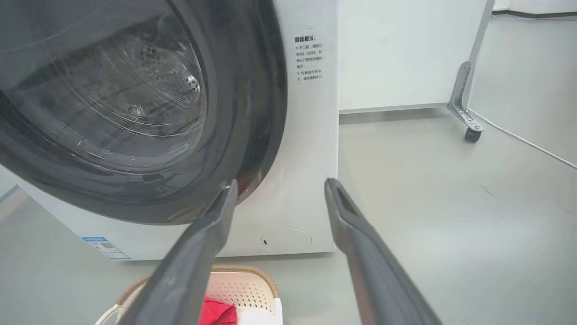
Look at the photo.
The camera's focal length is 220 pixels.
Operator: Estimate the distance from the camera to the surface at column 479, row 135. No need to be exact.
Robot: 78 centimeters
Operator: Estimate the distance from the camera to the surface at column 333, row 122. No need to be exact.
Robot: 31 centimeters
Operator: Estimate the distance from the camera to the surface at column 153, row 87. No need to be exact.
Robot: 33 centimeters
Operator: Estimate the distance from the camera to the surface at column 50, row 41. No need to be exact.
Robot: 28 centimeters
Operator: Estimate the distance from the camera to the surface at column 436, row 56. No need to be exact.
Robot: 78 centimeters
